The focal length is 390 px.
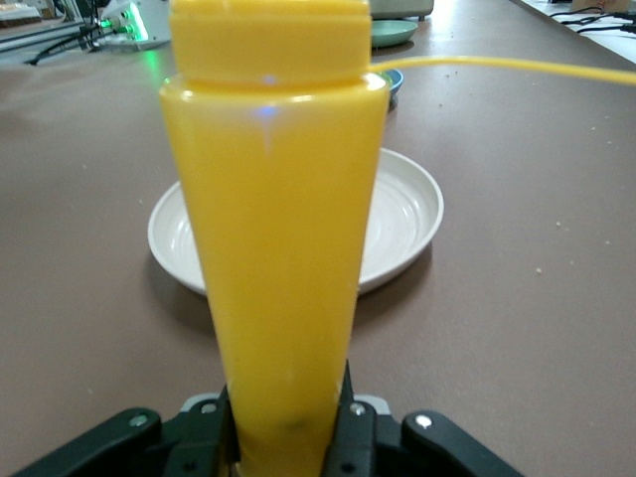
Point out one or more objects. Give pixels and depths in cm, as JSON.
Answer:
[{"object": "bottle", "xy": [278, 248], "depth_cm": 6.5}]

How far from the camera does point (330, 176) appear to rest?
0.06 meters

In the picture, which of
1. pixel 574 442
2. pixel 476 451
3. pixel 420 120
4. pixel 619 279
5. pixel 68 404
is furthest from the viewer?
pixel 420 120

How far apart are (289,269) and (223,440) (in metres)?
0.06

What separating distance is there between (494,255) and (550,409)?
0.10 metres

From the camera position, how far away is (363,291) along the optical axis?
201mm

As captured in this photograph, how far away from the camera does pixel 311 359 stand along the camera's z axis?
8.6 cm

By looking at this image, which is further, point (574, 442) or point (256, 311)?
point (574, 442)

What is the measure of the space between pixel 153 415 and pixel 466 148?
1.152 feet

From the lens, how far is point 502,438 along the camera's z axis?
0.500 feet

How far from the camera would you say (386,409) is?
142 mm

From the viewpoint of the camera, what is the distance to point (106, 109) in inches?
21.88

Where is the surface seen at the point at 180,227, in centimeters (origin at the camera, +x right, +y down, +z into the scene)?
(-9.8, -0.9, 26.9)

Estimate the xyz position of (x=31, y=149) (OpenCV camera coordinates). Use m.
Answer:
(-0.342, -0.107, 0.451)

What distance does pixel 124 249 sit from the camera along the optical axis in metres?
0.28

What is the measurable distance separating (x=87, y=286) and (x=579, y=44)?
854 mm

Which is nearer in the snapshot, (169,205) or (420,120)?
(169,205)

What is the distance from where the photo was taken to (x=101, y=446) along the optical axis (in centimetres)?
10.0
